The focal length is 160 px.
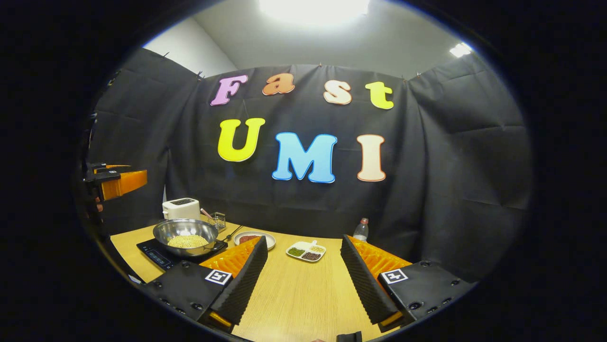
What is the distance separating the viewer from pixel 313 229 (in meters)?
0.836

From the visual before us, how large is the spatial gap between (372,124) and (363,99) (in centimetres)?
21.6

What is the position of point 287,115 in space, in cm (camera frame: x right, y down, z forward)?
(-11.2, -42.3, 88.5)

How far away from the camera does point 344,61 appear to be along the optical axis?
1.046 m

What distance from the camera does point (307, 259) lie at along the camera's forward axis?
0.543 meters

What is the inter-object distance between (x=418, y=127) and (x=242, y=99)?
125.4cm

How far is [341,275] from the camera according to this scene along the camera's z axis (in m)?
0.438

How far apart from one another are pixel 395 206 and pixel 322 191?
1.498 ft

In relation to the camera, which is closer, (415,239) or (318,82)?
(415,239)

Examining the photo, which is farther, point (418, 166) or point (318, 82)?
point (318, 82)

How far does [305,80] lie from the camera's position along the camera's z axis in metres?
0.896

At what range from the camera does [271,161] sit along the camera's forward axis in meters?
0.877

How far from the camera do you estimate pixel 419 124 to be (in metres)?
0.770

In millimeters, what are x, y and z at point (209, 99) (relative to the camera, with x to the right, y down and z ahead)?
(-775, -687, 918)

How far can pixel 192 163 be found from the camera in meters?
0.896

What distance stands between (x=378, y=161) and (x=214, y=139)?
1.079 metres
